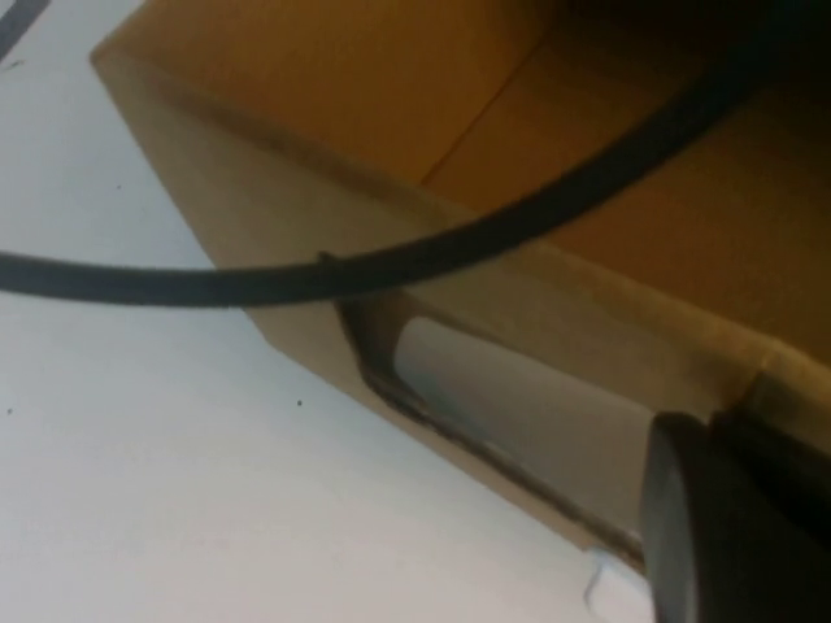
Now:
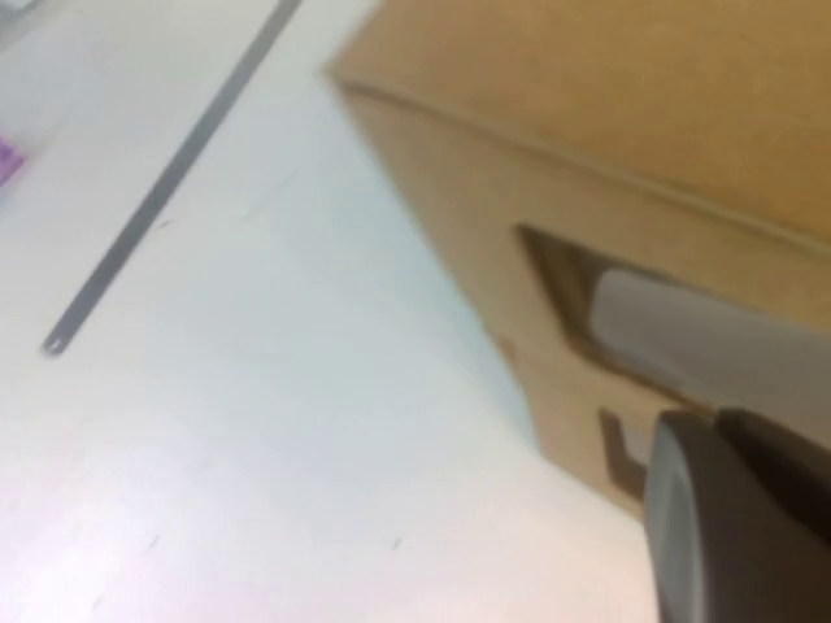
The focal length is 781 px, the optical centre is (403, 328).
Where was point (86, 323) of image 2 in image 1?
out of view
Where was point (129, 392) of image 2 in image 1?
out of view
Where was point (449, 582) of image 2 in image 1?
[353, 441]
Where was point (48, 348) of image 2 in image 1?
out of view
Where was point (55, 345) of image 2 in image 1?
out of view
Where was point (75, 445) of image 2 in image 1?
out of view
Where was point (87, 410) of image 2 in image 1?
out of view
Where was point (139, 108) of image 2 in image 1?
out of view
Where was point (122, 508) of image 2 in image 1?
out of view
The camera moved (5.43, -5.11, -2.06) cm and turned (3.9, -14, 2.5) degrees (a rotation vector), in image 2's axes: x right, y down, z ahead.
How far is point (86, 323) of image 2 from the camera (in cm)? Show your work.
Match in image 1: out of view, so can't triangulate
Depth ≈ 66.5 cm
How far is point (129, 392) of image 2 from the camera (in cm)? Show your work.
Match in image 1: out of view, so can't triangulate
Depth ≈ 60.3 cm
